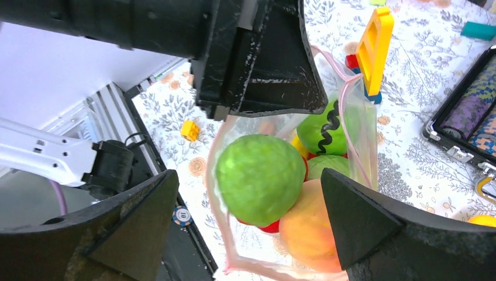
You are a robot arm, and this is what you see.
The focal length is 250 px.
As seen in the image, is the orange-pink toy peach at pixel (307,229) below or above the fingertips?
below
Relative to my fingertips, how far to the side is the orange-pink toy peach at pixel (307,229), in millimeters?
44 mm to the right
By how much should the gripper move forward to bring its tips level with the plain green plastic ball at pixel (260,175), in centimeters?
1.1 cm
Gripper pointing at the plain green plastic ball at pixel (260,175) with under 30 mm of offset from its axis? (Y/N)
Y
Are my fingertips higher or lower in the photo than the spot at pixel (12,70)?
lower
